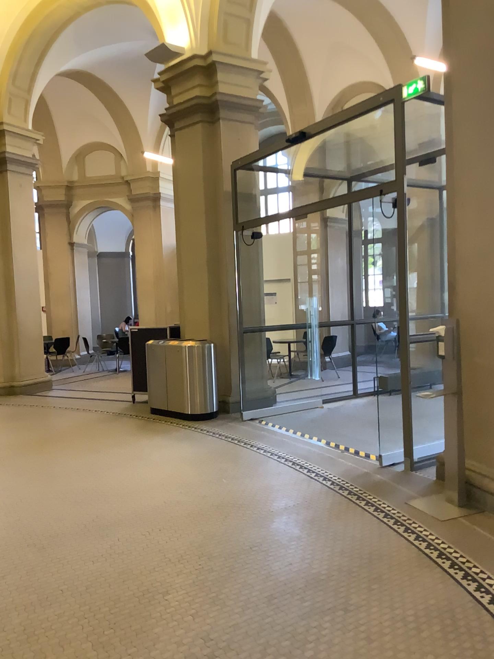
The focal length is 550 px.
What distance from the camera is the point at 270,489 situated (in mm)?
4316

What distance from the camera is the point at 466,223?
3.94 m

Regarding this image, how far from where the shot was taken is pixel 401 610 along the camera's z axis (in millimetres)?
2619

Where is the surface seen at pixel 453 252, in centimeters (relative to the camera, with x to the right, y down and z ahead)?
(152, -51, 402)

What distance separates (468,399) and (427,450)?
1.09 meters

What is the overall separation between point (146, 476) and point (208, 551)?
1537mm

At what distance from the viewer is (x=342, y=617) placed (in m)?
2.58

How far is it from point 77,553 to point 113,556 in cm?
24

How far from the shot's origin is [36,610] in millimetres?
2750

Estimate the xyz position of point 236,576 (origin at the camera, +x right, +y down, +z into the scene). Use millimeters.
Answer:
(-50, 1385, 2980)

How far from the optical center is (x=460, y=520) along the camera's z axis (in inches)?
142

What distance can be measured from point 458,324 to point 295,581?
6.85ft

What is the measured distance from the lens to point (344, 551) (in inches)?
127

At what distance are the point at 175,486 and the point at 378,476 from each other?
166 centimetres

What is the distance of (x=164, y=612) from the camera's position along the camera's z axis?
2.67 metres

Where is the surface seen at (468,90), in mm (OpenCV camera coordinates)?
(1574, -1642, 3871)

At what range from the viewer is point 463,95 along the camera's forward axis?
12.8 ft

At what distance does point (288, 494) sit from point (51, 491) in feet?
6.24
